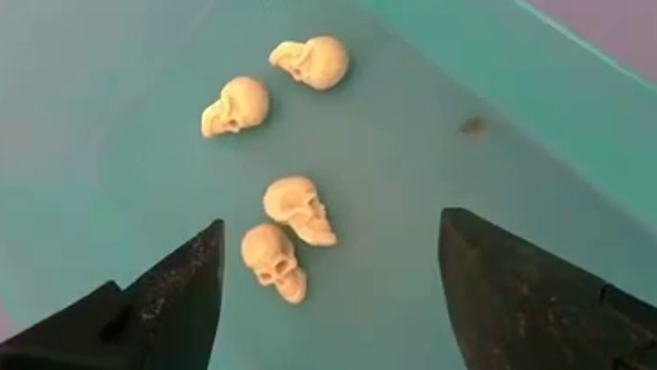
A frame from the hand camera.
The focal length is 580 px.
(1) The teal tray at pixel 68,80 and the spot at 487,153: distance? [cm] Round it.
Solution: approximately 16 cm
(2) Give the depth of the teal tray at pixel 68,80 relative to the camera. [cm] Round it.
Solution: approximately 21 cm
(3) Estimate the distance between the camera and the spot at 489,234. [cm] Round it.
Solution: approximately 10 cm
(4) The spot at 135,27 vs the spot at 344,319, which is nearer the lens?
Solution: the spot at 344,319
